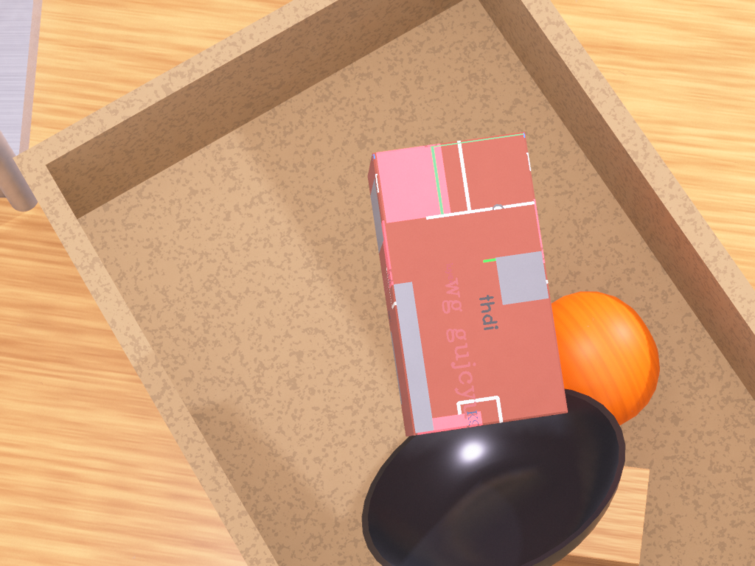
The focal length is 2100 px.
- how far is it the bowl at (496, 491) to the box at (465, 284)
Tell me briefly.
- It comes to 0.118 m.
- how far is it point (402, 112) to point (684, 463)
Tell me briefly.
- It comes to 0.231 m.
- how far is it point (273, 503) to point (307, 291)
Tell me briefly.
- It comes to 0.109 m.
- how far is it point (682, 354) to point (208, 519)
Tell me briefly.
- It comes to 0.243 m.
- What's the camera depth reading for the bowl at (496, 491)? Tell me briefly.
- Maybe 0.964 m.
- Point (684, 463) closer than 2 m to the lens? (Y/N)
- Y
